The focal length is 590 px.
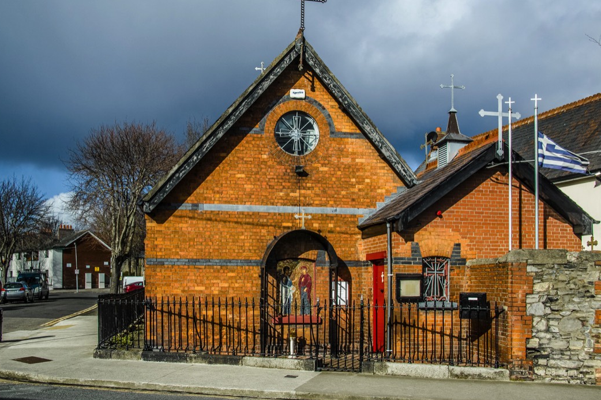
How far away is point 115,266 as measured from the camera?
33.3 m

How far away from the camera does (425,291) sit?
13115mm

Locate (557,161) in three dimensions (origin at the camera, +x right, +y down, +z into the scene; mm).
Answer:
(5557, -829, 12868)

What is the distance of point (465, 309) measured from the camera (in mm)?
11478

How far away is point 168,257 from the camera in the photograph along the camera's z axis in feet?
45.3

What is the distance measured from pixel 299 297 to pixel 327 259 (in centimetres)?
115

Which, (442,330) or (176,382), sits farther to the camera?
(442,330)

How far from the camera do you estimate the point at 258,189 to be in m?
14.5

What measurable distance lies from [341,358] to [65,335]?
368 inches

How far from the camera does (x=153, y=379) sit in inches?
416

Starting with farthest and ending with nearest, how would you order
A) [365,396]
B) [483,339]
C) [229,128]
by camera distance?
[229,128]
[483,339]
[365,396]

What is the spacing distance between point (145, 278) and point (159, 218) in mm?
1452

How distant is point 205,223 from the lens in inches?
555

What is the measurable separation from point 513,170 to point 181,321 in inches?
326

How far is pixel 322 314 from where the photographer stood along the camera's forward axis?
14.2 meters

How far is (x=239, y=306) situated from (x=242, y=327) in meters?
1.69

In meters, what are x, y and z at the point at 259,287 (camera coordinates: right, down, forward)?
(-0.97, 2.09, 14.00)

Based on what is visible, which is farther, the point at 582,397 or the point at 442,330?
the point at 442,330

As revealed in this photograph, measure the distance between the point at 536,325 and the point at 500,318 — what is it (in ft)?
2.10

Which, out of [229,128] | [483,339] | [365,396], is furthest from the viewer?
[229,128]

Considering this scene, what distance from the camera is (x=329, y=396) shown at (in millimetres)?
9603

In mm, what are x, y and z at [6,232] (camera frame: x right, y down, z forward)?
(-25321, 2804, 50430)

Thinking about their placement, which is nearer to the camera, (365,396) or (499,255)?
(365,396)
